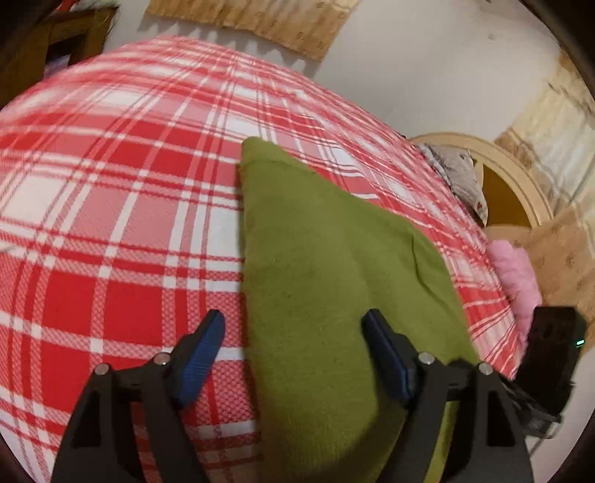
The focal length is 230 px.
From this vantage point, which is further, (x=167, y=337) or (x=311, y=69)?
(x=311, y=69)

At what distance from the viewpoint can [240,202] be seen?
0.547 ft

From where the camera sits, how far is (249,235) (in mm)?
133

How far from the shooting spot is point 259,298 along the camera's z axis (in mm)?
106

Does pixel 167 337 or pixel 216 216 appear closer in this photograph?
pixel 167 337

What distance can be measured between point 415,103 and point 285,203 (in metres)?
2.318

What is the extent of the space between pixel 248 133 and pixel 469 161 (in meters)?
1.593

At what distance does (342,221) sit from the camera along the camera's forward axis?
153 millimetres

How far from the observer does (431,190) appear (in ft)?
2.042

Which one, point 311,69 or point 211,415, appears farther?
point 311,69

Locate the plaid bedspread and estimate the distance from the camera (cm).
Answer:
(112,185), 11.3 cm

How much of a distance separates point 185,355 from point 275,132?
289mm

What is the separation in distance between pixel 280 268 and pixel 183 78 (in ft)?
1.230

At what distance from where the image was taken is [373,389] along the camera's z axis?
0.247 feet

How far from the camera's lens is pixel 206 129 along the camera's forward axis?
20.4cm

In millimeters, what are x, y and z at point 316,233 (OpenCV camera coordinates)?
(14, -11, 123)

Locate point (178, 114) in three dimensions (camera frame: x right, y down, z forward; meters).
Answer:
(-0.124, -0.154, 0.196)

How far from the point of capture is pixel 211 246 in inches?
5.18
